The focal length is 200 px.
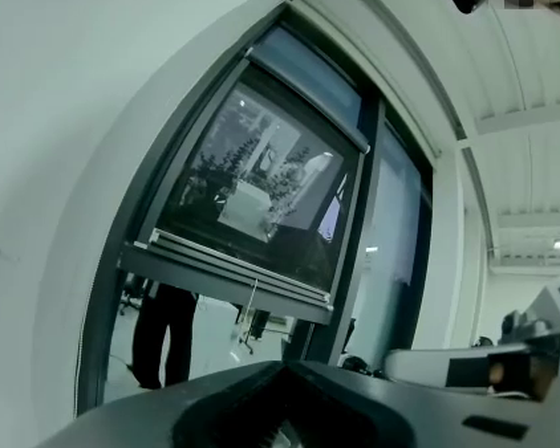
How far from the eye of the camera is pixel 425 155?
1363 mm

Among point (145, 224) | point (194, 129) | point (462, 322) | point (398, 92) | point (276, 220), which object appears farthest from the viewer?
point (462, 322)

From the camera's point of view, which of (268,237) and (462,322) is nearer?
(268,237)

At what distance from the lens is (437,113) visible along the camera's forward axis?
1223mm

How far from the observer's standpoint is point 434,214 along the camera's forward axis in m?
1.30

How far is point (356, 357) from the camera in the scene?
104.8 cm

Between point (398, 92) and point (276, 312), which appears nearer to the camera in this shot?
point (276, 312)

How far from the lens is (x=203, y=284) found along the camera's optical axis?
0.51m

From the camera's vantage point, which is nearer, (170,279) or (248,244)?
(170,279)

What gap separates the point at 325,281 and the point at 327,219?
0.806 ft

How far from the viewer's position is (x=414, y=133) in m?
1.25

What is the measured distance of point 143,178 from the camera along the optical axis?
42.3 cm

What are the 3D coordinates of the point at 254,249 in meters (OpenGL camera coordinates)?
(-0.080, -0.079, -0.609)

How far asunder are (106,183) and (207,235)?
0.30m

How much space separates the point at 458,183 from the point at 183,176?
1.77 meters

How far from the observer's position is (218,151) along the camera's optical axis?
23.33 inches

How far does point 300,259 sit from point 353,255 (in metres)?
0.24

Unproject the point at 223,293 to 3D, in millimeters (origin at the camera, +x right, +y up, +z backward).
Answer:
(-162, -195, -531)

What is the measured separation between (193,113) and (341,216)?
2.137 feet

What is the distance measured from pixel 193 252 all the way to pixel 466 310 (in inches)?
96.00

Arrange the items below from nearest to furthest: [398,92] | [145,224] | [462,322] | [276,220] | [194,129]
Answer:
[145,224]
[194,129]
[276,220]
[398,92]
[462,322]

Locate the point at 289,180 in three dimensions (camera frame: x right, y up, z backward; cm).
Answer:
(3.5, 15.4, -71.6)

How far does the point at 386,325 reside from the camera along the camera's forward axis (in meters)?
1.23
